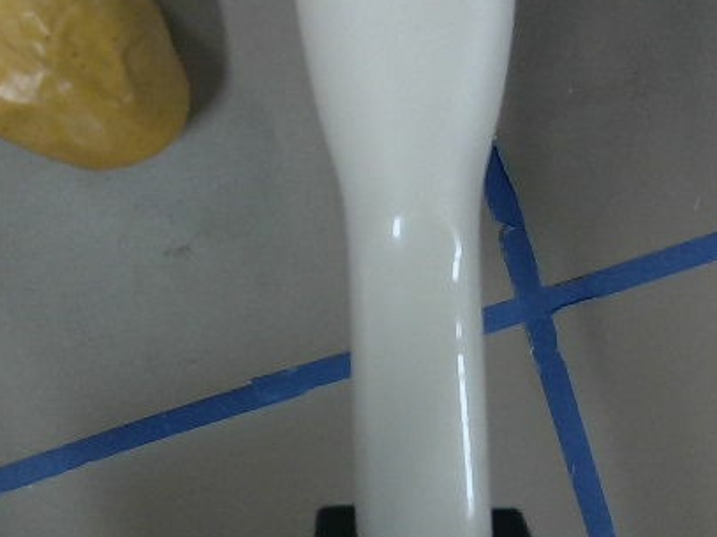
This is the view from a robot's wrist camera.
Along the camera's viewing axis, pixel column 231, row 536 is 31 cm out.
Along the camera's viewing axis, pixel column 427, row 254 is 13 cm out.
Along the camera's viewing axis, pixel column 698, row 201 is 27 cm out.
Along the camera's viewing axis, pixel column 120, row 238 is 27 cm out.
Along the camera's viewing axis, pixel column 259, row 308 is 28 cm out.
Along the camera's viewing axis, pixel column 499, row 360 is 29 cm out.
